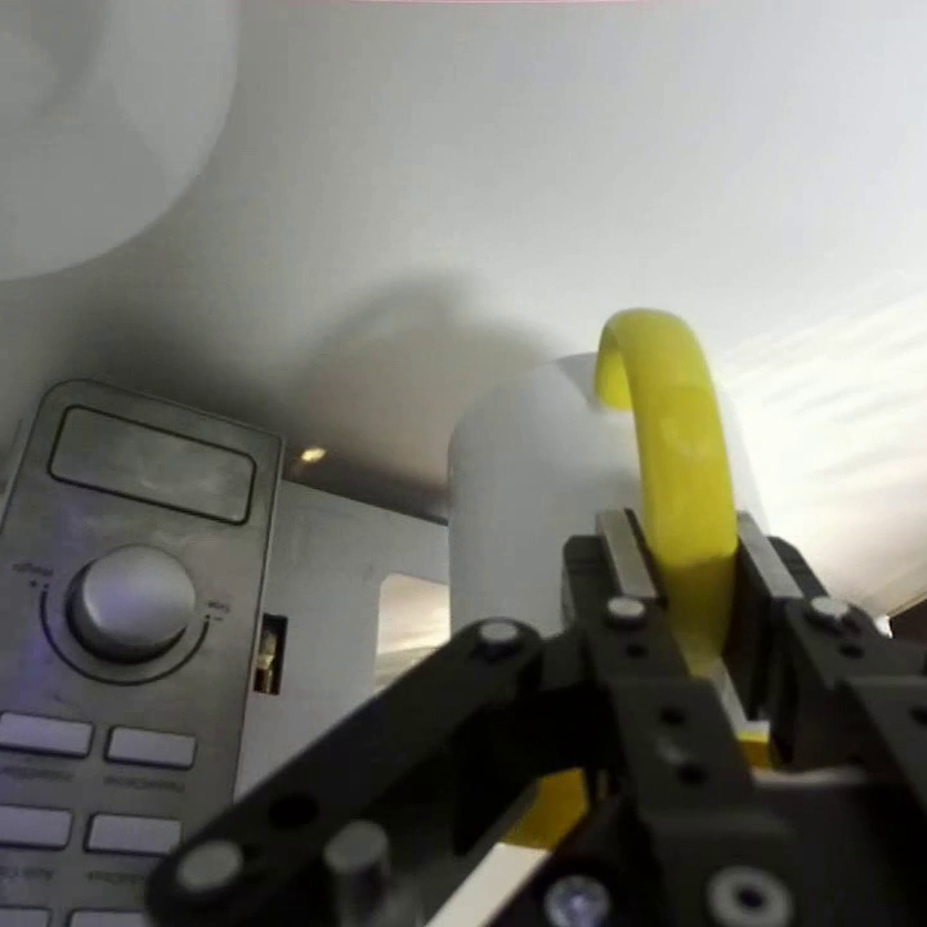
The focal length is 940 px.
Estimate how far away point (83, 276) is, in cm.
28.1
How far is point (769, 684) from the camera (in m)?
0.138
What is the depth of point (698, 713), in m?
0.100
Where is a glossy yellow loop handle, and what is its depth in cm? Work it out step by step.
Location: (654, 384)
Edges: (643, 500), (728, 472)
Span in the image = sqrt((728 - 643)^2 + (500 - 472)^2) = 89 px
Physical span: about 1.5 cm
Depth = focal length * physical span / span in the image = 940 * 1.5 / 89 = 15.8 cm
